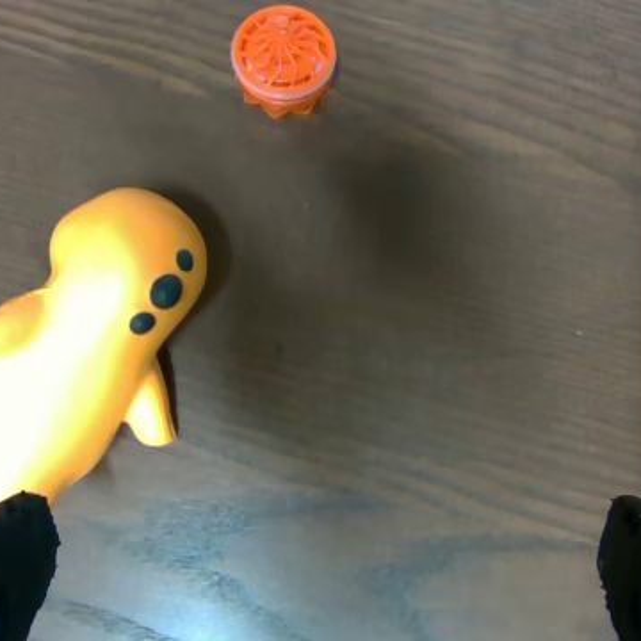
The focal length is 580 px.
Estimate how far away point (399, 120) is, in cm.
30.5
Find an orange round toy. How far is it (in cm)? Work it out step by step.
Location: (285, 59)
Edges: (232, 61), (335, 61)
Size in the image = 335 - 232 = 103 px
Actual size ≈ 5.0 cm
Distance from the camera = focal length · actual size / size in the image = 580 · 5.0 / 103 = 28.2 cm
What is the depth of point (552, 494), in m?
0.27
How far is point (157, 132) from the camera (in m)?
0.30
